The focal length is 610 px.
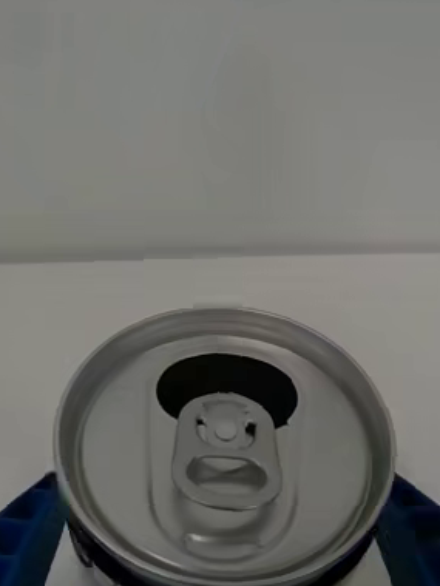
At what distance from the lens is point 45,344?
24.5cm

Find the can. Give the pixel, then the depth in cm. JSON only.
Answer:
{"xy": [223, 478], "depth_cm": 9.1}

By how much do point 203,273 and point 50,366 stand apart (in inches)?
3.37

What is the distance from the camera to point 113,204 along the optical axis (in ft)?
0.90

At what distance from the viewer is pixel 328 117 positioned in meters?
0.26

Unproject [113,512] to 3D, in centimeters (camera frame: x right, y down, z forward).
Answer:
(-1.6, 3.2, 8.7)

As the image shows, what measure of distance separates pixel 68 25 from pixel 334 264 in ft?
0.52

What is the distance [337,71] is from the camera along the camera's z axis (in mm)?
248

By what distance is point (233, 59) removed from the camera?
23.9 centimetres

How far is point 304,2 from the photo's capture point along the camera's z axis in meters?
0.23

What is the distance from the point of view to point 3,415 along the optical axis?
0.710 ft

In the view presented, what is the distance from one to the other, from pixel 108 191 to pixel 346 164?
0.11 meters

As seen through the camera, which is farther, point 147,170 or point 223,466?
point 147,170

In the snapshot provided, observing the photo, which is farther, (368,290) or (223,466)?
(368,290)

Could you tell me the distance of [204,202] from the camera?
0.28 meters

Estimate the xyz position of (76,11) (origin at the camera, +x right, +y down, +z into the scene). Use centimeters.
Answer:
(-5.2, -10.2, 22.1)

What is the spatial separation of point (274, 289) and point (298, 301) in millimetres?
13
